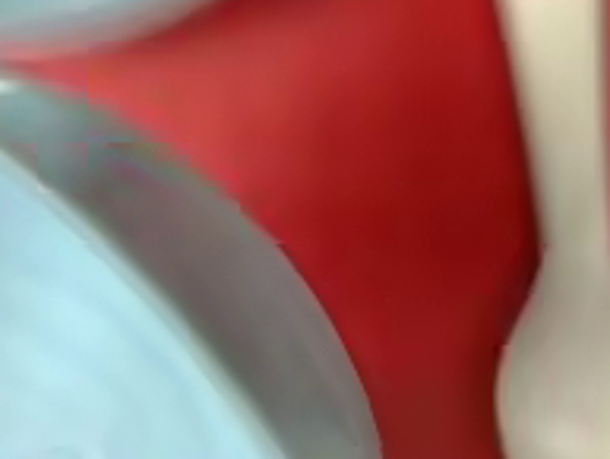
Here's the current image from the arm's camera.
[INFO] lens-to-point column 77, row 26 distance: 0.199 meters
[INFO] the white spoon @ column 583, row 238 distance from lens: 0.177 meters
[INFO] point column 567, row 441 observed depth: 0.182 meters
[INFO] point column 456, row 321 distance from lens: 0.191 meters
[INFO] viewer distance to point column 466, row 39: 0.182 meters
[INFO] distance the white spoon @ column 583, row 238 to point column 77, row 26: 0.103 meters
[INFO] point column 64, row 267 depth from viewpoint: 0.136 meters
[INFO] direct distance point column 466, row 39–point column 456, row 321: 0.052 meters
